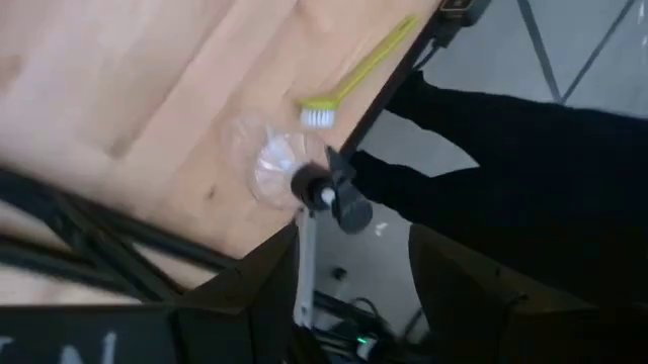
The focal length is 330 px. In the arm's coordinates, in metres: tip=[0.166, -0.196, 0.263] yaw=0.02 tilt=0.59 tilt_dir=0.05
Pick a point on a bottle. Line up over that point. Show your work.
Bottle: pixel (278, 166)
Going straight down, the gripper lands at: (185, 131)
Offset right in the image ≈ 0.039 m
Offset up in the image ≈ -0.013 m
Image right, in the arm's axes = (cos(yaw), sin(yaw)) = (cos(0.02), sin(0.02)) = (1.000, 0.020)
Image up, in the arm's axes = (-sin(yaw), cos(yaw)) = (-0.020, 1.000)
Move = offset right * image right + offset up * image up = 0.039 * (1.000, 0.020) + (-0.013) * (-0.020, 1.000) = (0.039, -0.012) m
Target = tip + move = (0.166, -0.196) + (0.039, -0.012) = (0.205, -0.208) m
Distance to move = sqrt(0.039^2 + (-0.012)^2) = 0.041 m
Lined up before the move (within 0.02 m)? 0.041 >= 0.02, so no
